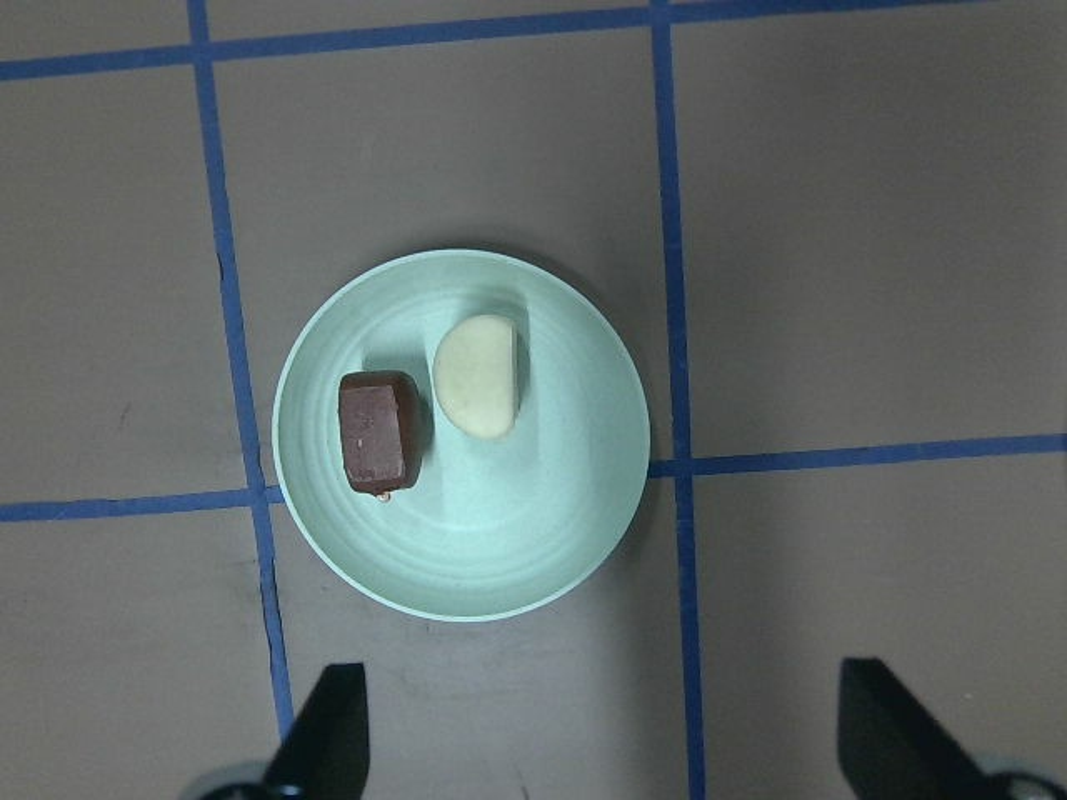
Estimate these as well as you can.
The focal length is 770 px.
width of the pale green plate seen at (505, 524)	20 centimeters
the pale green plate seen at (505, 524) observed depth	44 centimeters
